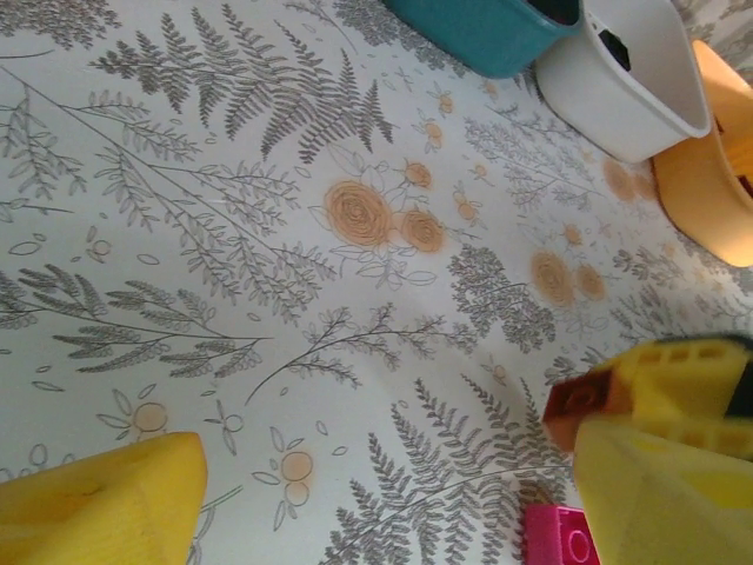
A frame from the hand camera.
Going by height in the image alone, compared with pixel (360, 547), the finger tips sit higher.
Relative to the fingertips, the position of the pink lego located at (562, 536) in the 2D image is lower.
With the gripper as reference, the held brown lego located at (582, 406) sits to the right.
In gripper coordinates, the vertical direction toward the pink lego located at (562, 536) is down.
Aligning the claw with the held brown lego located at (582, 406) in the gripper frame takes 89 mm to the right and 68 mm down.
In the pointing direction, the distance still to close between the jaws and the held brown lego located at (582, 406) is 92 mm.
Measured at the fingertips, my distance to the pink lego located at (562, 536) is 165 mm.
